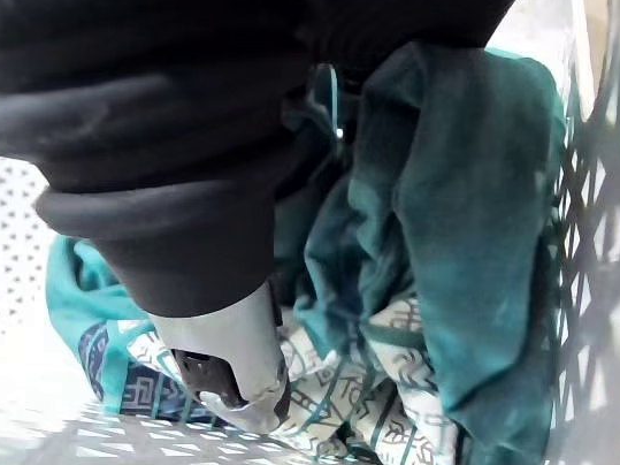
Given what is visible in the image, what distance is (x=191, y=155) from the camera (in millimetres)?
65

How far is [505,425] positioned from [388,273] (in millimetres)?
59

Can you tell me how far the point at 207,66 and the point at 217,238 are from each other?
3.5cm

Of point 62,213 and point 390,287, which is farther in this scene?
point 390,287

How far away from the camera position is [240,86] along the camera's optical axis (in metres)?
0.061

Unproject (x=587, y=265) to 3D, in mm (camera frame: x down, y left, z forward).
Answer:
(9, -78, 96)

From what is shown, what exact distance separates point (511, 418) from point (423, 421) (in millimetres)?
30

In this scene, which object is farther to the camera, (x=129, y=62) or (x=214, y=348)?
(x=214, y=348)

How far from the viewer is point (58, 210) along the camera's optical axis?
6.8 cm

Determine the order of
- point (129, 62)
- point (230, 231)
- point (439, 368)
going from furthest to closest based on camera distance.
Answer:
point (439, 368) > point (230, 231) > point (129, 62)

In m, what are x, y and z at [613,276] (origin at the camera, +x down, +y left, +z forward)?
(0.010, -0.071, 0.080)

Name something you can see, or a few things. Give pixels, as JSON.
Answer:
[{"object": "patterned cloth", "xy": [343, 409]}]

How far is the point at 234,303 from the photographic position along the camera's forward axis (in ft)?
0.284

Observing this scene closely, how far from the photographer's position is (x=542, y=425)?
0.349 feet

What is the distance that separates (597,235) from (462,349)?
47 millimetres

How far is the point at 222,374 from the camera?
3.56 inches

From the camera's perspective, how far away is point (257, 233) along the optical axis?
8.3 cm

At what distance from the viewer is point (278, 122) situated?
0.074m
